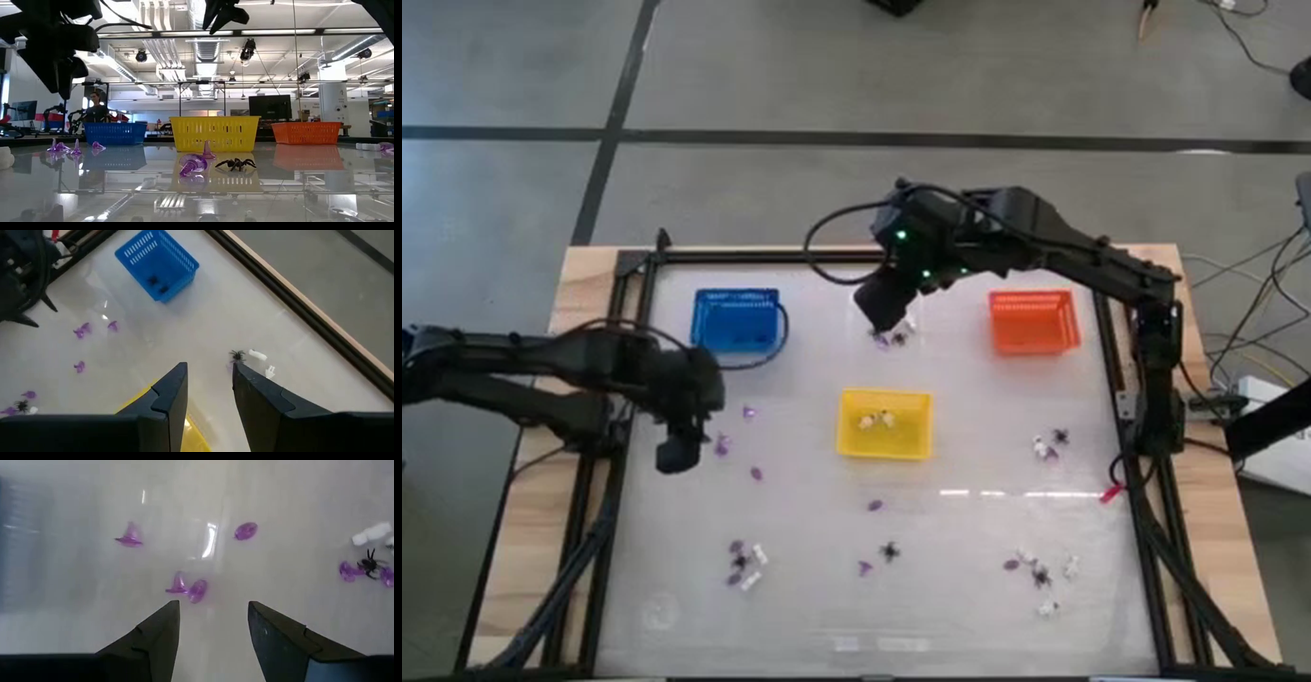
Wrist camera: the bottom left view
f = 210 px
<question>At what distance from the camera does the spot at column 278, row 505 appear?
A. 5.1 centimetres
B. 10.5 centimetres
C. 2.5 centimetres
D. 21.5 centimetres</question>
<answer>D</answer>
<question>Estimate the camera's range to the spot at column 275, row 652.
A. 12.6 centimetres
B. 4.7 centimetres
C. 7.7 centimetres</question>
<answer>C</answer>
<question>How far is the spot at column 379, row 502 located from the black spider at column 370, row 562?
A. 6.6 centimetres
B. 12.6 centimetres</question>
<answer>A</answer>
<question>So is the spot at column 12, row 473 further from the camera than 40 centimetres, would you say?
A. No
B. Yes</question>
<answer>A</answer>
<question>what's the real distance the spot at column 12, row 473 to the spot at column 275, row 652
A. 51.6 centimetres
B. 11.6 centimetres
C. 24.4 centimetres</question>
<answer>C</answer>
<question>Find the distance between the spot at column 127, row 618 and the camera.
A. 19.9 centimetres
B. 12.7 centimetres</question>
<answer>A</answer>
